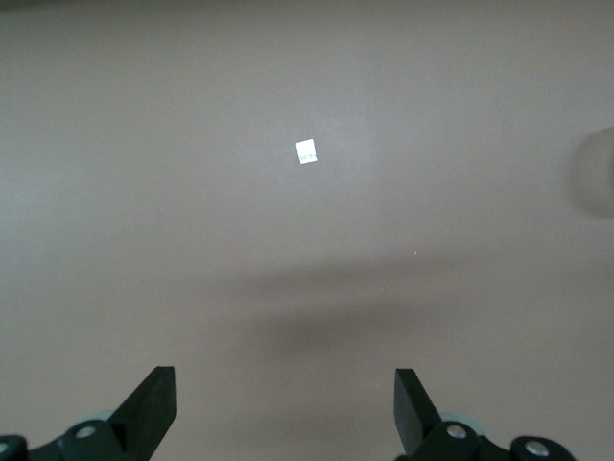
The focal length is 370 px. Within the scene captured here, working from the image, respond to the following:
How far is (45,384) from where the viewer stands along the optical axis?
1.899ft

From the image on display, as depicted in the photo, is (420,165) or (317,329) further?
(317,329)

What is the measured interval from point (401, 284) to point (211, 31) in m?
0.44

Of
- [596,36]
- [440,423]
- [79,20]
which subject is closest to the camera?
[440,423]

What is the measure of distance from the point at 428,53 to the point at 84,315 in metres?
0.62

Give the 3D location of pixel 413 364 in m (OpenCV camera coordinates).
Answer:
(0.150, 0.189, 0.539)

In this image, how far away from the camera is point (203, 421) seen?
1.869 feet

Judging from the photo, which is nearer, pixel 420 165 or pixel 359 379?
pixel 420 165

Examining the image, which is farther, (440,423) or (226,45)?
(226,45)

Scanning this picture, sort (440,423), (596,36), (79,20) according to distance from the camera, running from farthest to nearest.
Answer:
(79,20) > (596,36) > (440,423)

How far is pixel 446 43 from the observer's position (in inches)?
19.25

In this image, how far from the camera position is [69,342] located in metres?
0.57

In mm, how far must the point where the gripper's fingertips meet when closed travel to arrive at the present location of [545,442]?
99

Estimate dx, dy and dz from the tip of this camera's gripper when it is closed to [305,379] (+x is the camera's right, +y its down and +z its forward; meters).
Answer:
(0.004, 0.154, 0.388)

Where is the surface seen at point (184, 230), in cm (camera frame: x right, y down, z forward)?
(-18.1, -0.7, 53.8)

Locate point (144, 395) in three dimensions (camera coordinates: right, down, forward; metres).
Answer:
(-0.056, 0.055, 0.125)

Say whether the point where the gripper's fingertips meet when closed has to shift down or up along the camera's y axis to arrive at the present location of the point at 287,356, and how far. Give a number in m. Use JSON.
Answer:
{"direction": "down", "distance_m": 0.118}

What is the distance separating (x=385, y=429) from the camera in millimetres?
552

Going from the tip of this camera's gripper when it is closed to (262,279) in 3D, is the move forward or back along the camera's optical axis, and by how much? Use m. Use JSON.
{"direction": "forward", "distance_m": 0.375}

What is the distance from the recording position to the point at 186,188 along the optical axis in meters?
0.53

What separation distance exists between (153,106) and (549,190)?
0.56 metres

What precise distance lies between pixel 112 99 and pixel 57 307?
12.76 inches

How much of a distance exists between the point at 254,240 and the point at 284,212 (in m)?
0.06

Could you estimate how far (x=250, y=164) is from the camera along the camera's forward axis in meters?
0.52

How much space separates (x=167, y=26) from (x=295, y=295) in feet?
1.36

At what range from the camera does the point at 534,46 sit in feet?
1.58

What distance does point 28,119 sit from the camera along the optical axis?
53.3 centimetres
